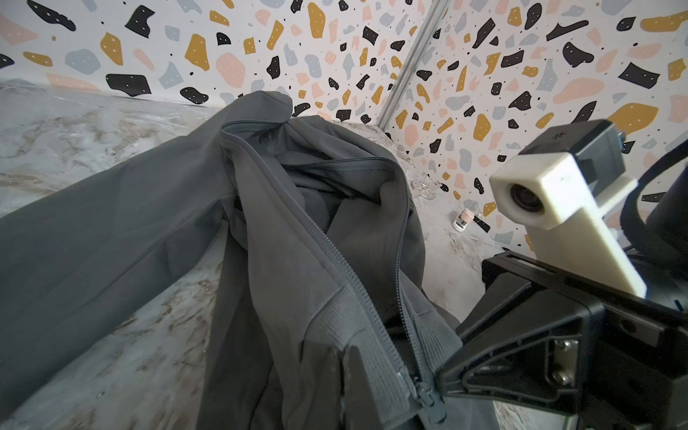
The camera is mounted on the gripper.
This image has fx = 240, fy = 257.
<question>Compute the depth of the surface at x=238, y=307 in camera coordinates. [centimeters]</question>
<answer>about 24.3 cm</answer>
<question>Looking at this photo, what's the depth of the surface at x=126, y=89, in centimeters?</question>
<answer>about 42.1 cm</answer>
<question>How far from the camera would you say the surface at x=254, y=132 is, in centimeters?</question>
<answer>about 37.3 cm</answer>
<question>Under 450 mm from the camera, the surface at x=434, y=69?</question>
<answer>nope</answer>
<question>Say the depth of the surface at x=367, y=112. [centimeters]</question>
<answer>about 78.2 cm</answer>
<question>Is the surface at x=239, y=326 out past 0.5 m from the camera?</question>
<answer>nope</answer>
